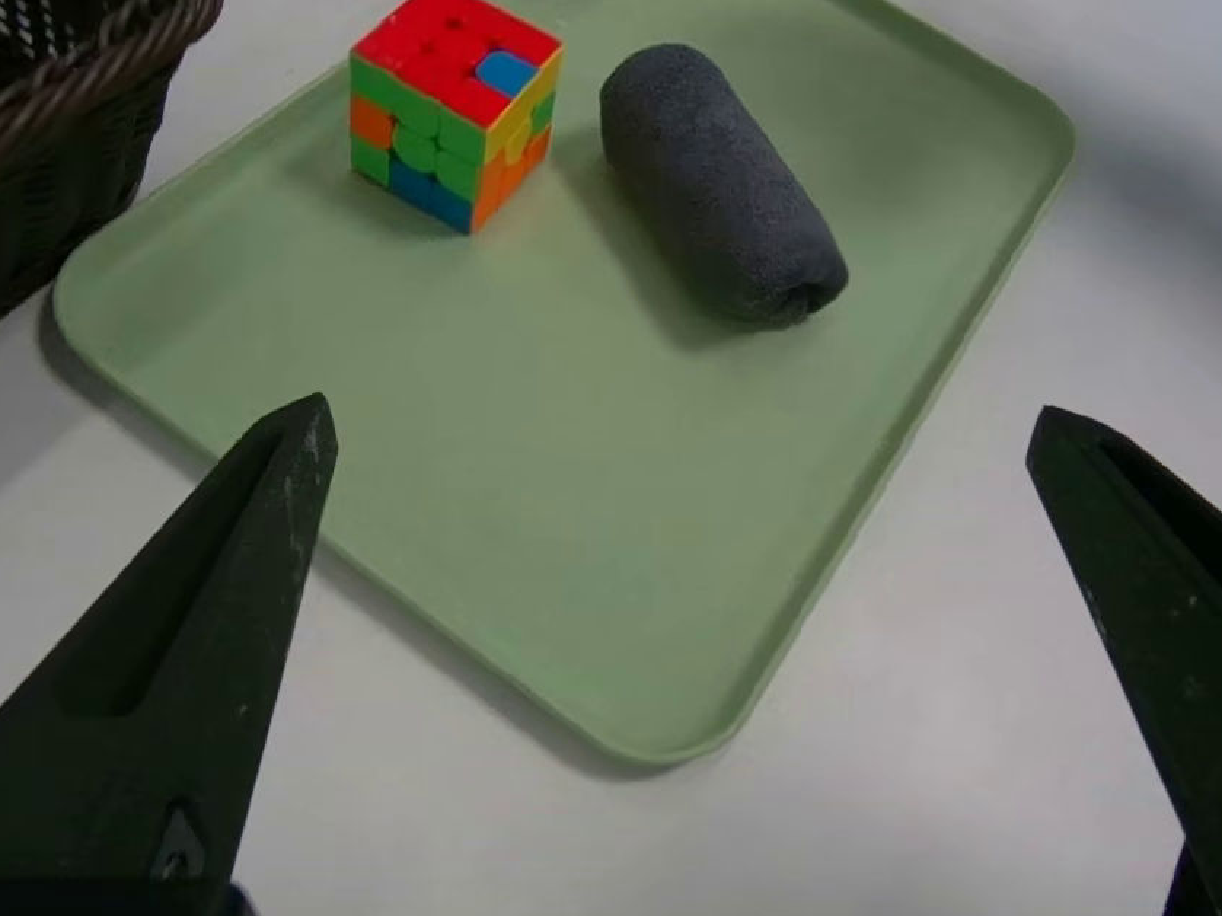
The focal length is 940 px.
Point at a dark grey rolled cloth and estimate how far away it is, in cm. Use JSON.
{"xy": [721, 185], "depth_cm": 33.5}
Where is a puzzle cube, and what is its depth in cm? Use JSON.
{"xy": [450, 104], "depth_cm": 31.2}
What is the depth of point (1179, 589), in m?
0.089
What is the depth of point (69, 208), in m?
0.295
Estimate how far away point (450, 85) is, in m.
0.316
